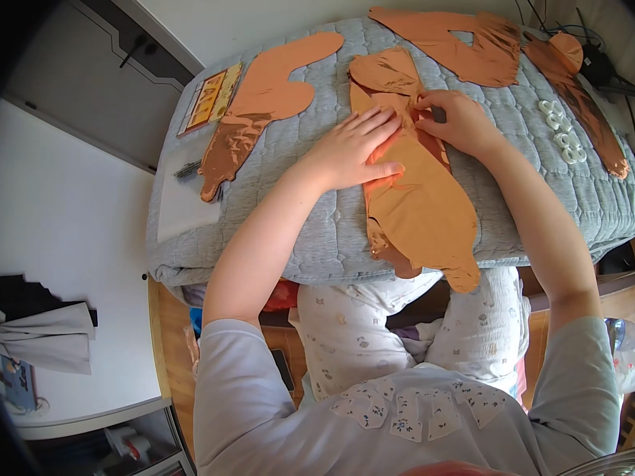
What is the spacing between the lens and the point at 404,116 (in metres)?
0.33

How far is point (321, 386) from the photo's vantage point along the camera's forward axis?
1.543ft

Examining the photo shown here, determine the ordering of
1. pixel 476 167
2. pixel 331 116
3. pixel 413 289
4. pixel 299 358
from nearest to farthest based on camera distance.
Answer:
pixel 476 167 → pixel 331 116 → pixel 413 289 → pixel 299 358

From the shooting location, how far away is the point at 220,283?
30.8cm

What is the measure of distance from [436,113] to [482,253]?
0.740ft

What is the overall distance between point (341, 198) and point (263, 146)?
0.593ft

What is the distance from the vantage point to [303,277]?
41.9 cm

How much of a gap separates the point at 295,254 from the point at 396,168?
0.18 meters

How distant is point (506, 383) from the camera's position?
0.35m

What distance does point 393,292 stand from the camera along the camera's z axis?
0.48 metres

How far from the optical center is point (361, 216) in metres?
0.32

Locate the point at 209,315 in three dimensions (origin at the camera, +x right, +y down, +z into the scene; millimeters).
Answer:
(-155, 107, 309)

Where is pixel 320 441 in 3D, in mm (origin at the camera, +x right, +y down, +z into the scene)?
(-3, 217, 193)

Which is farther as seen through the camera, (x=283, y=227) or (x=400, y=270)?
(x=400, y=270)

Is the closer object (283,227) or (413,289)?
(283,227)

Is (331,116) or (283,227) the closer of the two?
(283,227)

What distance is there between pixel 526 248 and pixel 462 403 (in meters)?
0.23

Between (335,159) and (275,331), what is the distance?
1.756ft

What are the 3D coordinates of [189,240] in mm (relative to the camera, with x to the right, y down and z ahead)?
(-242, 3, 414)

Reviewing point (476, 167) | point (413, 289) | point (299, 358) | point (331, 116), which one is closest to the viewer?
point (476, 167)

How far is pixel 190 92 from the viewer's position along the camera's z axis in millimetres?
533

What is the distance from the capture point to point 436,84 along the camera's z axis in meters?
0.32

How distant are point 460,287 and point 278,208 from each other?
9.47 inches
